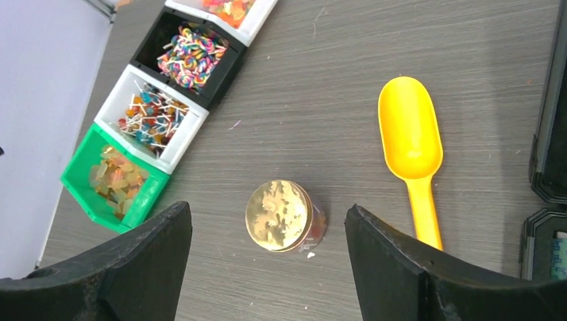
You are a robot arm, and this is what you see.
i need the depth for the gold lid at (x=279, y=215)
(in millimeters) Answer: about 393 mm
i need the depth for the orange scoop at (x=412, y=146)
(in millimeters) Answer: about 368 mm
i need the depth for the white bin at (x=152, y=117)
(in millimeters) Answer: about 609 mm
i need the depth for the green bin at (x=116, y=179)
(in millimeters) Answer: about 613 mm
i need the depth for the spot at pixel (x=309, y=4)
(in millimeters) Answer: about 560 mm
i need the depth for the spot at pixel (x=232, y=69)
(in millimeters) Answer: about 559 mm
